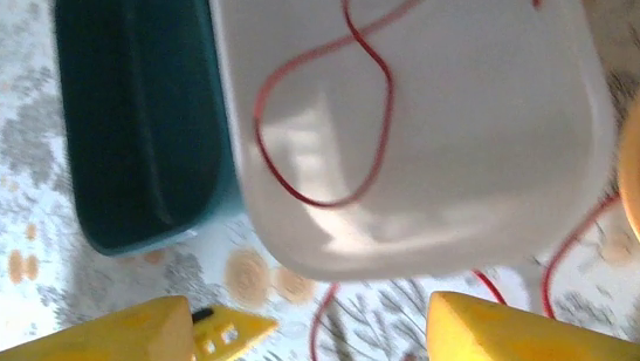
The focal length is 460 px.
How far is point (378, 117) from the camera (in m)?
0.26
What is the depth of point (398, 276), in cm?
18.4
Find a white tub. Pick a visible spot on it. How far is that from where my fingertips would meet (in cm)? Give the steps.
Where the fingertips would meet: pixel (309, 316), depth ~ 9.3 cm
White tub: pixel (476, 167), depth ~ 22.9 cm
Forward = object depth - fingertip depth = 22.9 - 9.3 = 13.6 cm
Right of the fingertips ~ 8.6 cm
Down from the fingertips ~ -2.3 cm
Distance = sqrt(forward**2 + right**2 + down**2) = sqrt(13.6**2 + 8.6**2 + (-2.3)**2) = 16.3 cm
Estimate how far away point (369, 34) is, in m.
0.27
